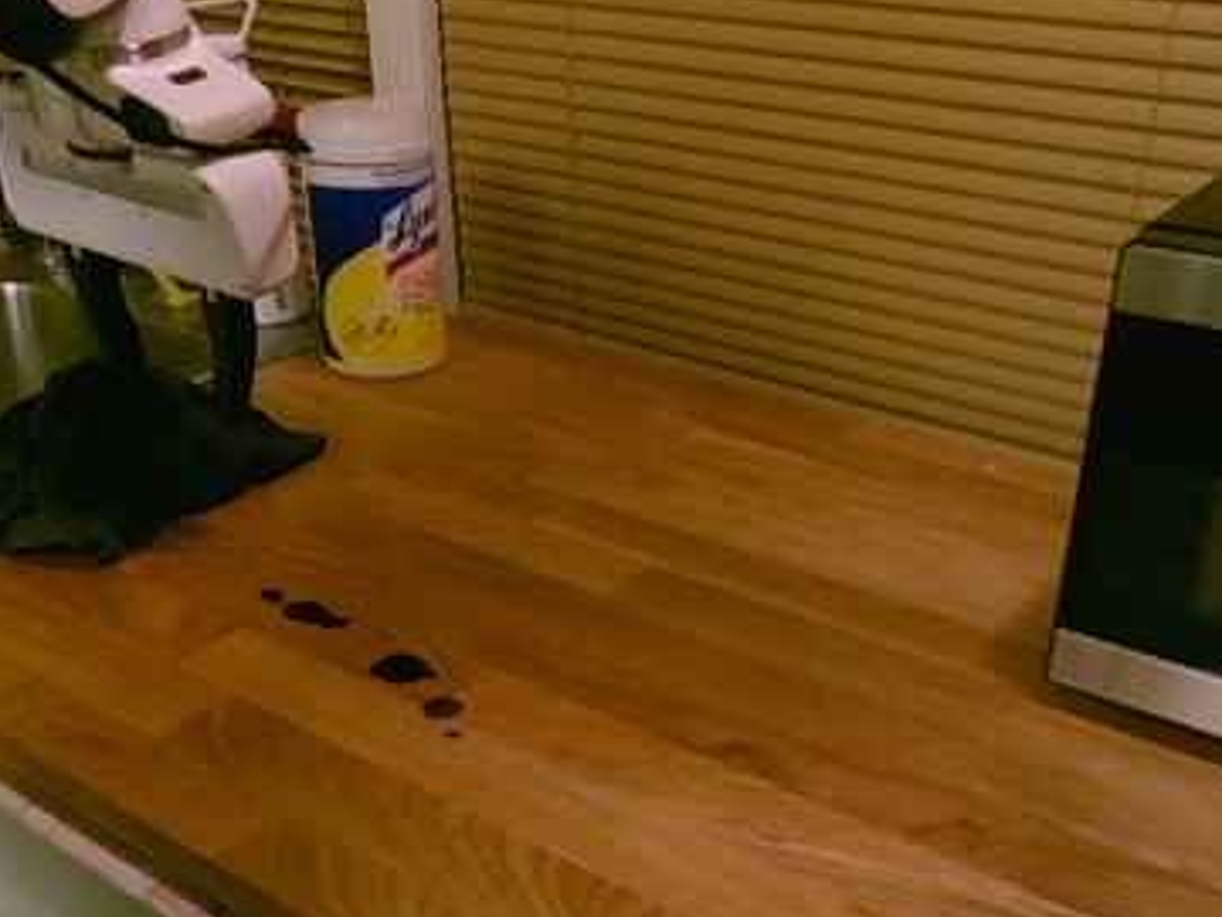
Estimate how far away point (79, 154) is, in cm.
70.3
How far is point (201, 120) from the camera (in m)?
0.656
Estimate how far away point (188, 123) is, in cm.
65.2
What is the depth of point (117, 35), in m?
0.655
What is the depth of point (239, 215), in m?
0.681
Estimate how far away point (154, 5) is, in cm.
66.3
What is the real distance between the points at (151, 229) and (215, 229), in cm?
5.2
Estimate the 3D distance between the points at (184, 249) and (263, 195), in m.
0.060
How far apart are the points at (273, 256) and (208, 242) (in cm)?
3.5
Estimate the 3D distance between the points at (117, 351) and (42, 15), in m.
0.266
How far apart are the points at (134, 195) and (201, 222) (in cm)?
5.0
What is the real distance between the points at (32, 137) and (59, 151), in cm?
1.8
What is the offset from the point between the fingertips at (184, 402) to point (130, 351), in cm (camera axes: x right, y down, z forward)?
-3.4, -3.1, 0.1
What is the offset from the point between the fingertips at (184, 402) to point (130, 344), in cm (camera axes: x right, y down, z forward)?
-3.3, -3.5, -0.1
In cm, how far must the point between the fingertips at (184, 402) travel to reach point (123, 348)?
4.8
